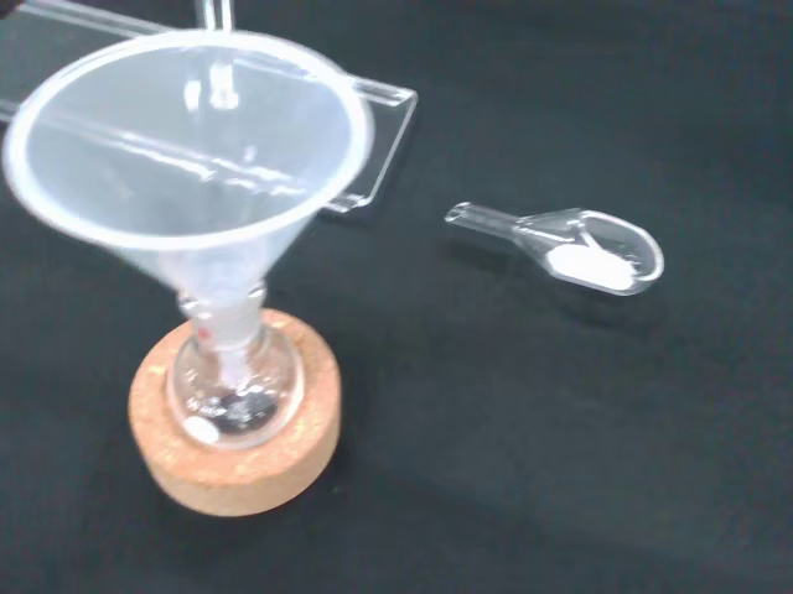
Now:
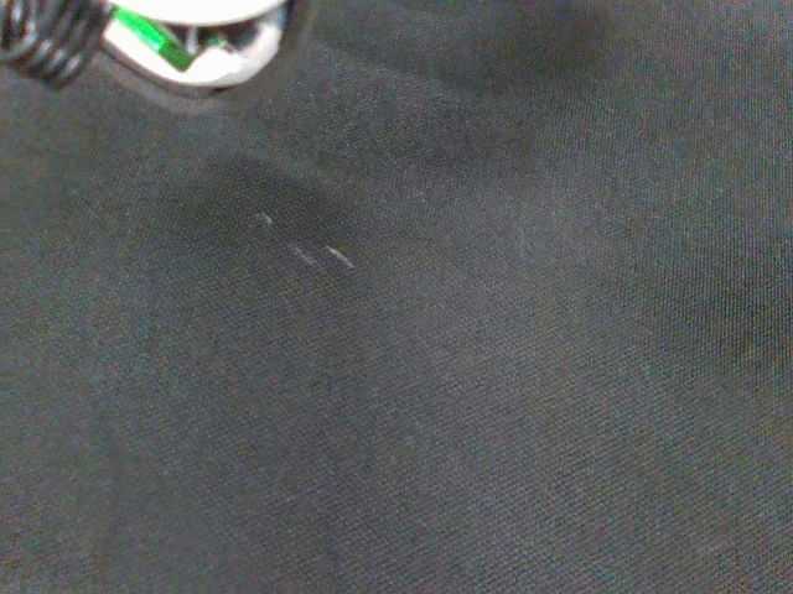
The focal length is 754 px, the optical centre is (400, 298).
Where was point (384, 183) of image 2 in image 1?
[609, 367]
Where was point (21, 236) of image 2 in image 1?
[478, 386]
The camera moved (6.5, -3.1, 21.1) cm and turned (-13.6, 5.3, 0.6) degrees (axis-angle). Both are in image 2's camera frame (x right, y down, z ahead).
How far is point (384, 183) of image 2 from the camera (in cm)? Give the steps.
Same point in image 1: (609, 367)
Lens distortion: small
With the camera's turn undone = (609, 367) rotated by (13.6, -5.3, -0.6) degrees = (536, 186)
Disparity in x = 536 − 384 = 152 px
Pixels from centre = 536 − 400 = 136 px
Depth = (focal length × move right − pixels from centre × move ahead) ÷ disparity = (754 × 6.5 − 136 × 21.1) ÷ 152 = (4901 − 2869.6) ÷ 152 = 2031.4 ÷ 152 = 13.4 cm
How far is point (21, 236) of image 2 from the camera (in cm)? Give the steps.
Same point in image 1: (478, 386)
Lens distortion: small
With the camera's turn undone = (478, 386) rotated by (13.6, -5.3, -0.6) degrees = (408, 206)
Disparity in x = 408 − 21 = 387 px
Pixels from centre = 408 − 400 = 8 px
Depth = (focal length × move right − pixels from centre × move ahead) ÷ disparity = (754 × 6.5 − 8 × 21.1) ÷ 387 = (4901 − 168.8) ÷ 387 = 4732.2 ÷ 387 = 12.2 cm
